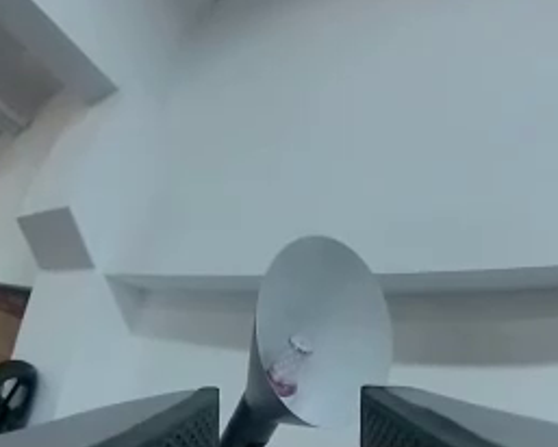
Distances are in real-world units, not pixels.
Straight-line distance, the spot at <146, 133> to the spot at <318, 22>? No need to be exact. I'd say 74 centimeters.
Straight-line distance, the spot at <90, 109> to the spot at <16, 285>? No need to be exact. I'd say 86 centimeters.
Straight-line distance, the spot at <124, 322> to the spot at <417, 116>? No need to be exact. I'd say 102 centimeters.
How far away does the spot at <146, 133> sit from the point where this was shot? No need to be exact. It's about 111 centimeters away.
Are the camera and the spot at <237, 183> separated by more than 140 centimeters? No.
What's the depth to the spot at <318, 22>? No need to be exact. 109 centimeters or so.
